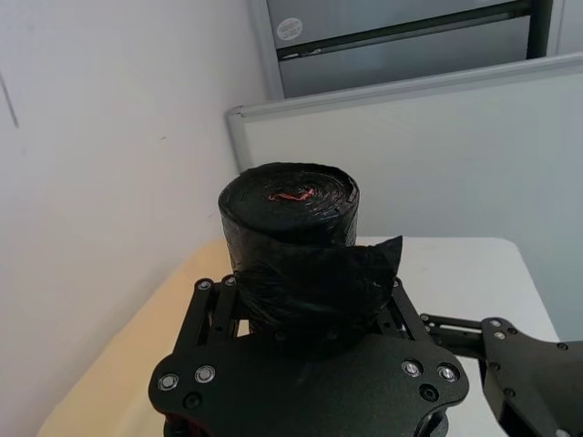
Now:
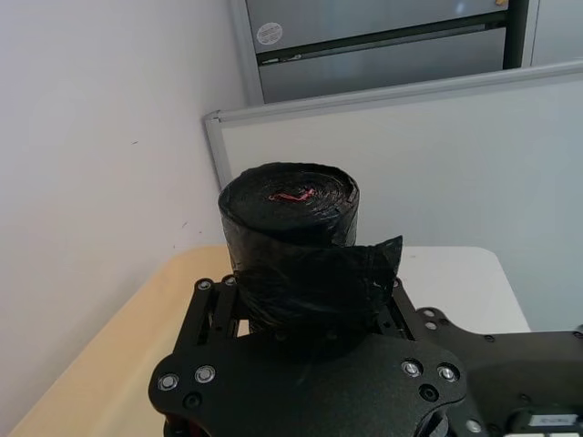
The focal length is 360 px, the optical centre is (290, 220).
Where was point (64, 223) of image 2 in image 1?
[101, 214]
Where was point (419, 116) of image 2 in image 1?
[438, 109]
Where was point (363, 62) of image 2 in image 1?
[382, 55]
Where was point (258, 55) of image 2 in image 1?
[278, 50]
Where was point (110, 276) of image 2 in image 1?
[142, 264]
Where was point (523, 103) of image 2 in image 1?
[546, 93]
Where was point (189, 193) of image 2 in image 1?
[214, 186]
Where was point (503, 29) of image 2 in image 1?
[527, 17]
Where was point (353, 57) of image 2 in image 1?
[373, 50]
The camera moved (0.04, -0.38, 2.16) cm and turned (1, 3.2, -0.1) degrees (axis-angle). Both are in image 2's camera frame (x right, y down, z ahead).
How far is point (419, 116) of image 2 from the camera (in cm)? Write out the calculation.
Match in image 1: (438, 109)
Lens distortion: small
Corrected for the turn = (438, 109) rotated by (-1, -3.2, 0.1) degrees = (414, 118)
Disparity in x = 414 - 419 = -5 px, too small to triangulate
Depth ≈ 69.2 cm
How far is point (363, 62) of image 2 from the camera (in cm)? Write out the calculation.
Match in image 1: (382, 55)
Lens distortion: small
Corrected for the turn = (382, 55) rotated by (-1, -3.2, 0.1) degrees = (361, 65)
Disparity in y = 65 - 62 = 3 px, too small to triangulate
Depth ≈ 97.5 cm
